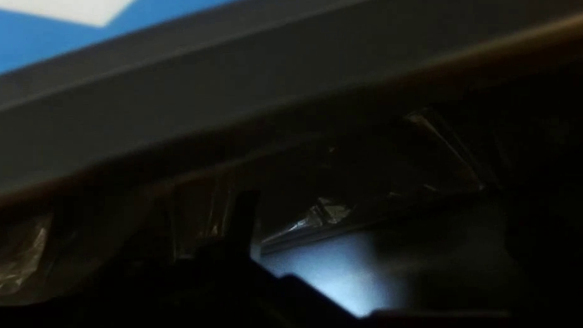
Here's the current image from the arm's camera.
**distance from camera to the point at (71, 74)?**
92 millimetres.

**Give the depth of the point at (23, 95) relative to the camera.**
93 millimetres.

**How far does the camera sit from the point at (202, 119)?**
86 millimetres.

